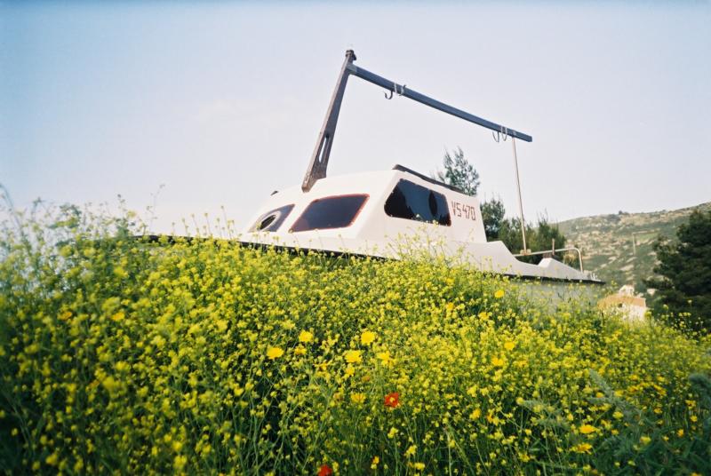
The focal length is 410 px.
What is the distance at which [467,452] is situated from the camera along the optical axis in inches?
94.0

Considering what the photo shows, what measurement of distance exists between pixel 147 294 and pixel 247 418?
1092 millimetres

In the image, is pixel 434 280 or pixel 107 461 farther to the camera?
pixel 434 280

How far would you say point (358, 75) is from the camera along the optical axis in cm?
862

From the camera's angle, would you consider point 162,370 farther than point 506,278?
No

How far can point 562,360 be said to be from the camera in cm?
302

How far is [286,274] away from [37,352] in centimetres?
241

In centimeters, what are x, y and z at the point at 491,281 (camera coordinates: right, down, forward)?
(181, 58, 541)

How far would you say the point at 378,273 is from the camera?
494 cm

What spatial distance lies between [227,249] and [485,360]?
2.55 metres

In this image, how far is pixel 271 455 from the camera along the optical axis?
1.79 m

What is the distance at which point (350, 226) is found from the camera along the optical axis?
6414mm

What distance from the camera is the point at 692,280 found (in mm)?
21234

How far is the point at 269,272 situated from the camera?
3.97m

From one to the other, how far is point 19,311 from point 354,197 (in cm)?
529

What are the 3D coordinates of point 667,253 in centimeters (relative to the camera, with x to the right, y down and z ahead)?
(1770, 88, 2303)

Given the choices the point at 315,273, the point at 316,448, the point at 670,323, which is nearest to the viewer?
the point at 316,448

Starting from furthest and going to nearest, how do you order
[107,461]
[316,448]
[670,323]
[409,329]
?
[670,323]
[409,329]
[316,448]
[107,461]

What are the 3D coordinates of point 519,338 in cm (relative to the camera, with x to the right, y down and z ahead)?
(130, 80, 320)

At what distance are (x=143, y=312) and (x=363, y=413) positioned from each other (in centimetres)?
143

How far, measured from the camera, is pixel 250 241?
4.80 meters

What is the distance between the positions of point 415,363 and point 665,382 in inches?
94.9
